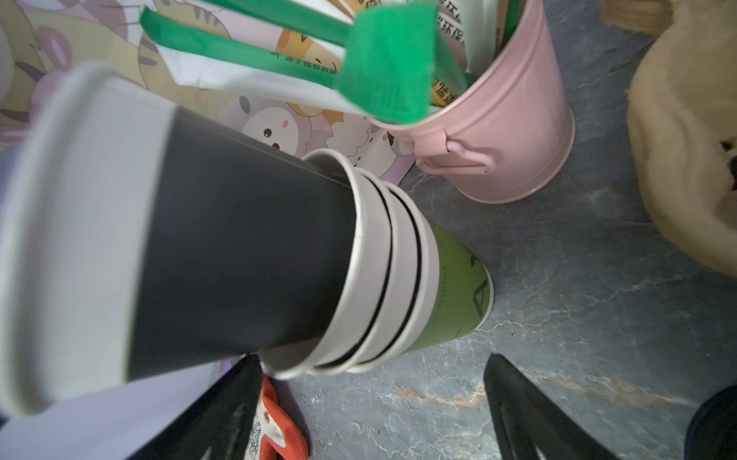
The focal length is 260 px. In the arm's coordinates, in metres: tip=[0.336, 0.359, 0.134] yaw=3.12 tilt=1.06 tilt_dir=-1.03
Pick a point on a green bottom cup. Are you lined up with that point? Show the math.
Green bottom cup: pixel (458, 286)
Spot straight below the gripper: (371, 370)
Offset right in the image ≈ 0.013 m
Offset up in the image ≈ 0.032 m
Image right, in the arm's axes = (cos(yaw), sin(yaw)) = (cos(3.12), sin(3.12)) = (-1.000, 0.022)
Image up, in the arm's axes = (-sin(yaw), cos(yaw)) = (-0.022, -1.000)
Move = offset right × image right + offset up × image up = 0.013 × (-1.000, 0.022) + 0.032 × (-0.022, -1.000) = (-0.014, -0.032) m
Target = tip + move = (0.336, 0.359) + (-0.014, -0.032) = (0.322, 0.327) m
Length of the move = √((-0.014)² + (-0.032)²) = 0.035 m
Lined up (within 0.02 m)? 0.035 ≥ 0.02, so no
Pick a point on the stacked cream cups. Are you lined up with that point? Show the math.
Stacked cream cups: pixel (375, 278)
Spot straight below the gripper: (371, 370)
Offset right in the image ≈ 0.016 m
Offset up in the image ≈ 0.027 m
Image right, in the arm's axes = (cos(yaw), sin(yaw)) = (cos(3.12), sin(3.12)) = (-1.000, 0.022)
Image up, in the arm's axes = (-sin(yaw), cos(yaw)) = (-0.022, -1.000)
Move = offset right × image right + offset up × image up = 0.016 × (-1.000, 0.022) + 0.027 × (-0.022, -1.000) = (-0.017, -0.027) m
Target = tip + move = (0.336, 0.359) + (-0.017, -0.027) = (0.319, 0.332) m
Length of the move = √((-0.017)² + (-0.027)²) = 0.032 m
Lined up (within 0.02 m)? 0.032 ≥ 0.02, so no
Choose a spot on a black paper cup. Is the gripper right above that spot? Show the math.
Black paper cup: pixel (239, 247)
Spot straight below the gripper: (371, 370)
Offset right in the image ≈ 0.004 m
Offset up in the image ≈ 0.031 m
Image right, in the arm's axes = (cos(yaw), sin(yaw)) = (cos(3.12), sin(3.12)) = (-1.000, 0.022)
Image up, in the arm's axes = (-sin(yaw), cos(yaw)) = (-0.022, -1.000)
Move = offset right × image right + offset up × image up = 0.004 × (-1.000, 0.022) + 0.031 × (-0.022, -1.000) = (-0.005, -0.031) m
Target = tip + move = (0.336, 0.359) + (-0.005, -0.031) = (0.331, 0.328) m
Length of the move = √((-0.005)² + (-0.031)²) = 0.031 m
Lined up (within 0.02 m)? 0.031 ≥ 0.02, so no
